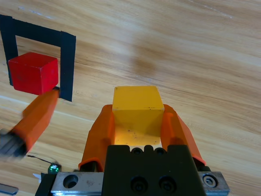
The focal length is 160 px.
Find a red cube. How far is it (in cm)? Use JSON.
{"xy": [34, 73], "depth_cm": 18.9}
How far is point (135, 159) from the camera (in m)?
0.075
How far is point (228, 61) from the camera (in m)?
0.193
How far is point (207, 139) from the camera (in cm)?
26.1
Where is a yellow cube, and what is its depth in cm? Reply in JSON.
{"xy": [136, 112], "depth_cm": 12.8}
